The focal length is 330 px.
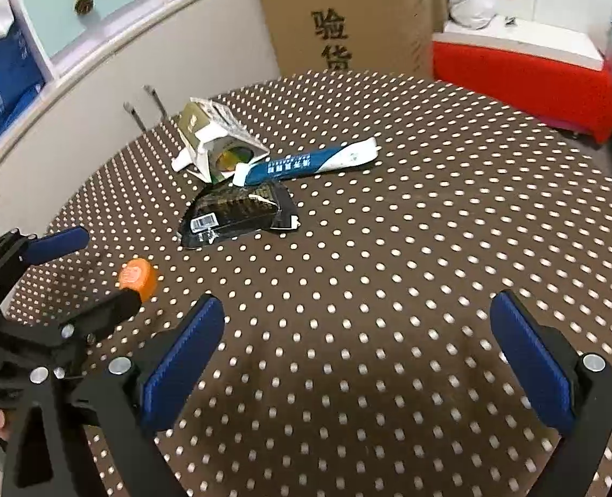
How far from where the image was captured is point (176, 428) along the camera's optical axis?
6.05 inches

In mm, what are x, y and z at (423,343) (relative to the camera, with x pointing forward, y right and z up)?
(148, 54, -47)

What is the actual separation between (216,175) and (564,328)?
0.246 meters

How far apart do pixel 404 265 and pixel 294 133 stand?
0.503 feet

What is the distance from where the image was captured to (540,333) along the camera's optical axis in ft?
0.242

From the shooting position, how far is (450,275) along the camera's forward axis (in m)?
0.162

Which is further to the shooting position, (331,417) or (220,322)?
(331,417)

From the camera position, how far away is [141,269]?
205 mm

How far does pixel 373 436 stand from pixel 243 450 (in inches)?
2.49

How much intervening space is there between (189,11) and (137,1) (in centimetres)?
15.6

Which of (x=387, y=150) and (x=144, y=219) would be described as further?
(x=144, y=219)

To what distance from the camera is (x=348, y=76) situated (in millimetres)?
294

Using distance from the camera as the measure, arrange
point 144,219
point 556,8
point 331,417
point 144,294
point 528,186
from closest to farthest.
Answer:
point 331,417, point 528,186, point 144,294, point 144,219, point 556,8

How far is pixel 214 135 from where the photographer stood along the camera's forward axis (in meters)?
0.217

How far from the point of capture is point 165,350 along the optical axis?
82mm

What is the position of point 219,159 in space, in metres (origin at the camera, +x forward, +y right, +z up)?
(0.241, -0.067, 0.065)

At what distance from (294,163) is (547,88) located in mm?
1202

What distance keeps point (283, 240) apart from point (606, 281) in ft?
0.642

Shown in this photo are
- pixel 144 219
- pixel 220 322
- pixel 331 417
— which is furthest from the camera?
pixel 144 219

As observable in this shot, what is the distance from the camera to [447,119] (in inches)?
8.98

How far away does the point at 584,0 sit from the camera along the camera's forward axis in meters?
0.685

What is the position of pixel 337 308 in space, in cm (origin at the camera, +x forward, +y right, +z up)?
(17.1, 1.6, -3.1)

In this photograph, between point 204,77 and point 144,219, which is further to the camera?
point 204,77
